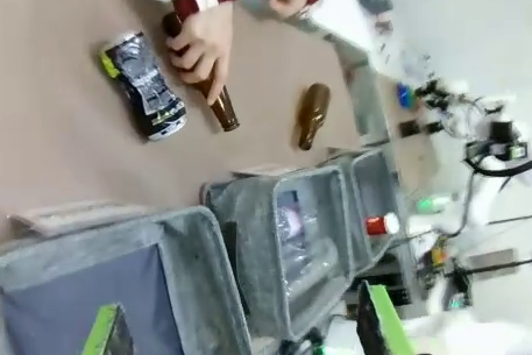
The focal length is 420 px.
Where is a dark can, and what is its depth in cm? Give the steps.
Pixel: (146, 85)
Opposite edges: (116, 38), (170, 134)
Size in the image = √((170 − 116)² + (134 − 38)²) = 110 px
True size ≈ 12.9 cm
Depth = focal length × true size ÷ size in the image = 420 × 12.9 ÷ 110 = 49.3 cm
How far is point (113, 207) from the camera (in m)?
0.41
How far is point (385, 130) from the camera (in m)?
2.07
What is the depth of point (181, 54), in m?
0.56
